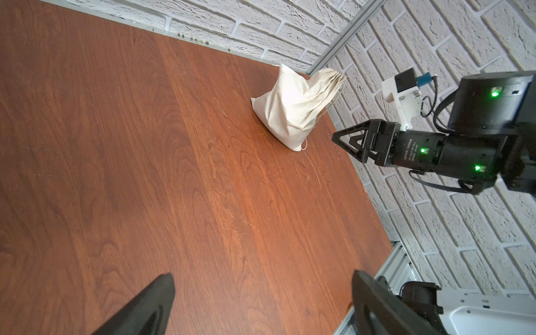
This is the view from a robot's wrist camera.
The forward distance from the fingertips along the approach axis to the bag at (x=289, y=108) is 36.2 centimetres.
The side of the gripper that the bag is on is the right.
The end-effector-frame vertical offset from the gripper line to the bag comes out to 2.0 centimetres up.
